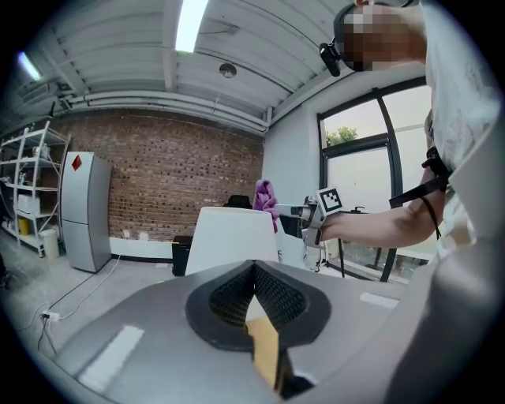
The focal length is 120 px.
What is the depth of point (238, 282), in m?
0.078
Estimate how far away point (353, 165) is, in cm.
110.3
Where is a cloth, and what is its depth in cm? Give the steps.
Position in the image: (264, 198)
Edges: (252, 206), (276, 206)
Size in pixels = 276 - 252 = 24 px
True size ≈ 6.0 cm
Depth = focal length · true size / size in pixels = 120 · 6.0 / 24 = 30.0 cm
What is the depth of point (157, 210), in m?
1.547
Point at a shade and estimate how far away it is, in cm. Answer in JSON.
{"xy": [233, 241], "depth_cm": 17.9}
